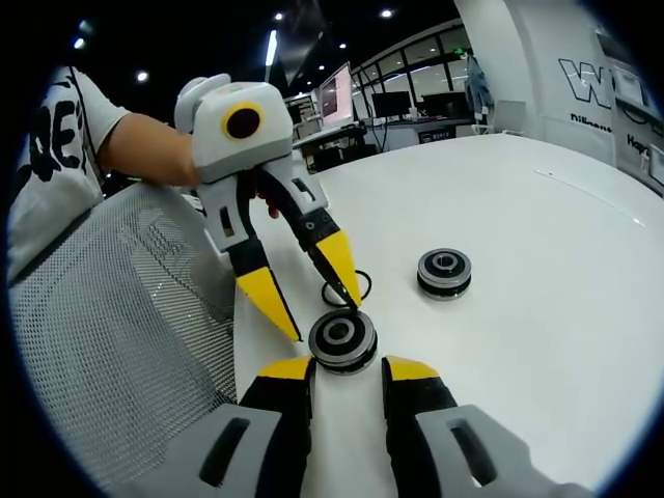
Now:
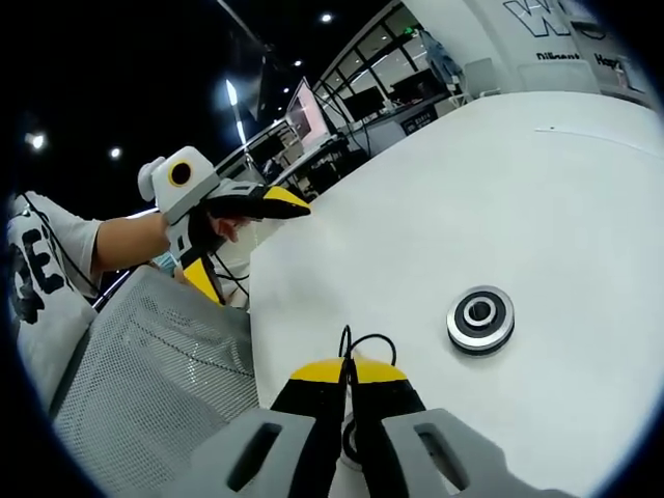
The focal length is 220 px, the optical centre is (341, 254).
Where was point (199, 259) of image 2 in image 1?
moved
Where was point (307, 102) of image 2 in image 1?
[342, 85]
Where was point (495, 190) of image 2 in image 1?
[480, 200]
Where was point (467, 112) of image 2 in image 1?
[485, 141]
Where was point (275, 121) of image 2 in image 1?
[300, 94]
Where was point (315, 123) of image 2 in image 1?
[343, 106]
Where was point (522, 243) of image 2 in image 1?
[490, 237]
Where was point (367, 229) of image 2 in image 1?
[365, 202]
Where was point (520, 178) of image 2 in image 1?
[505, 199]
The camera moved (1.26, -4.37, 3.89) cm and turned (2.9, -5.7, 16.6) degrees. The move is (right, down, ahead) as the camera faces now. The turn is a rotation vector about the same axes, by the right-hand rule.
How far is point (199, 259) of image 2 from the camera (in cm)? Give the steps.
In image 1: it moved, so can't triangulate
Estimated depth ≈ 15.3 cm
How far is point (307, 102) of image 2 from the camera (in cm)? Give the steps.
In image 1: (342, 85)
Lens distortion: too large to triangulate
Estimated depth ≈ 60.2 cm
